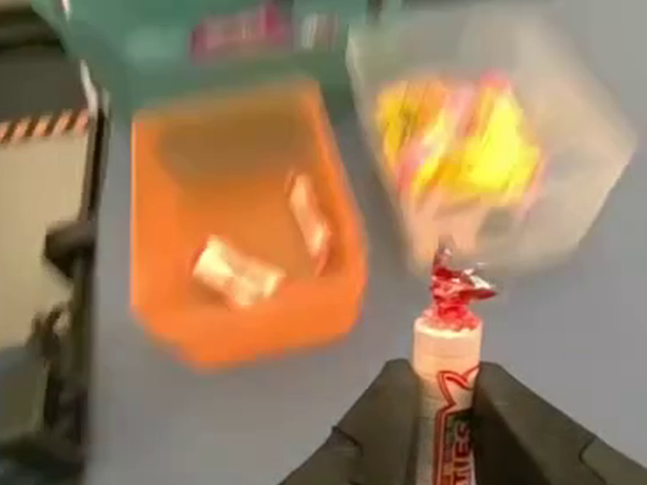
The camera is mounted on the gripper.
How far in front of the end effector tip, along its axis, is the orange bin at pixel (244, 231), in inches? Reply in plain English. Ignoring sideways offset, the orange bin at pixel (244, 231) is ahead of the fingertips along the gripper's pointing direction by 11.6 in.
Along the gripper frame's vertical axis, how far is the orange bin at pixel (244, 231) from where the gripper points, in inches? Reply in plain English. The up/down offset of the orange bin at pixel (244, 231) from the tool axis, in the gripper's frame, is 2.0 in down.
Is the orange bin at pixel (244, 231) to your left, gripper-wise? yes
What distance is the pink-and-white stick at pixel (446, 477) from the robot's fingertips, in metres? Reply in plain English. Measured at the fingertips, my distance to the pink-and-white stick at pixel (446, 477) is 0.018 m.
